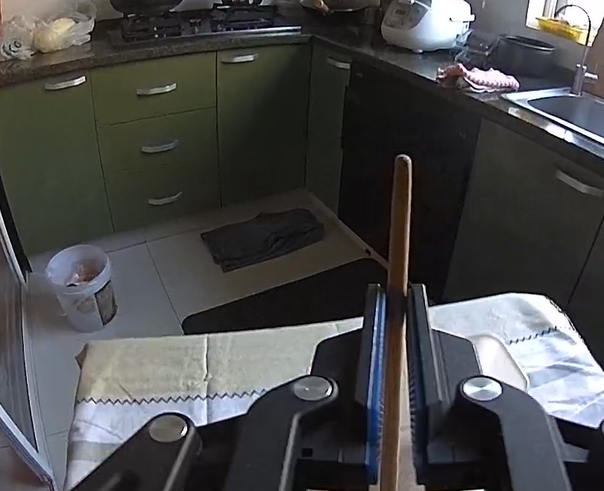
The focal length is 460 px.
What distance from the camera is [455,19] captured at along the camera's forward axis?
4.587ft

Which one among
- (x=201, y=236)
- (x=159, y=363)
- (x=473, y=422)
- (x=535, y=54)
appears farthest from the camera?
(x=201, y=236)

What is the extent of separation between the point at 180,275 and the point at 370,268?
73.1cm

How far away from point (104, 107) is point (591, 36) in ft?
5.630

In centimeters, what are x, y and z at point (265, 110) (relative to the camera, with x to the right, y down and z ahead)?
(-15.7, -52.7, 177.3)

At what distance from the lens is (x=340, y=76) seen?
1.579 metres

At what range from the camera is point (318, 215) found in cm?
202.9

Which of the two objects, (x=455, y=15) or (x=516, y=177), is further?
(x=455, y=15)

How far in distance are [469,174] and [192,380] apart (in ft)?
3.128

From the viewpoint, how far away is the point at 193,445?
7.5 cm

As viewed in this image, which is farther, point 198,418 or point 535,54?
point 535,54

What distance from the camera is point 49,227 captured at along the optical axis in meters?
1.602

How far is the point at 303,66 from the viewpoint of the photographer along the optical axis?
1.729 metres

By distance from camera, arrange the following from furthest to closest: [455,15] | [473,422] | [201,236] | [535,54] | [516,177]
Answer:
[201,236], [455,15], [535,54], [516,177], [473,422]

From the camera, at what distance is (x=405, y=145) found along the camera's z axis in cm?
136.5

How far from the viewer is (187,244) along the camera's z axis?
1.869 metres

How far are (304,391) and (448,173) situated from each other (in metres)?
1.242

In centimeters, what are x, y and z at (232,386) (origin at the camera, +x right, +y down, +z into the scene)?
(-7.8, 15.0, 47.2)

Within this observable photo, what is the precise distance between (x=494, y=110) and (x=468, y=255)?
0.443m

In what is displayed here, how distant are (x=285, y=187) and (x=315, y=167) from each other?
0.176 meters

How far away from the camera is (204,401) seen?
1.494 ft

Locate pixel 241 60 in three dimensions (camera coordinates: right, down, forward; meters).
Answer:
(-0.242, -0.674, 1.601)

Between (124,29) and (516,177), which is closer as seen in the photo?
(516,177)
